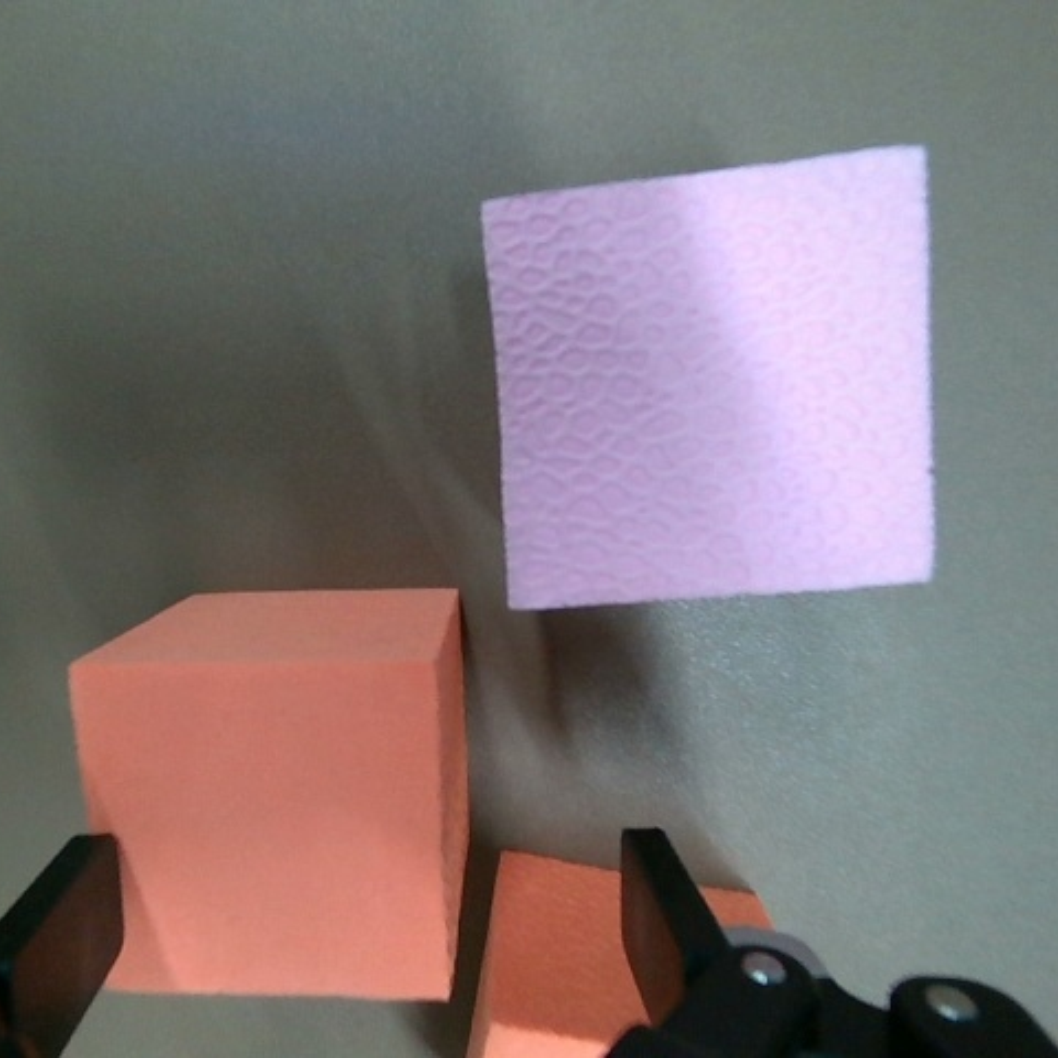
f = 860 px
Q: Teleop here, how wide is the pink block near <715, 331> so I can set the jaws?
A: approx. 57mm
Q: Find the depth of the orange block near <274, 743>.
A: approx. 132mm
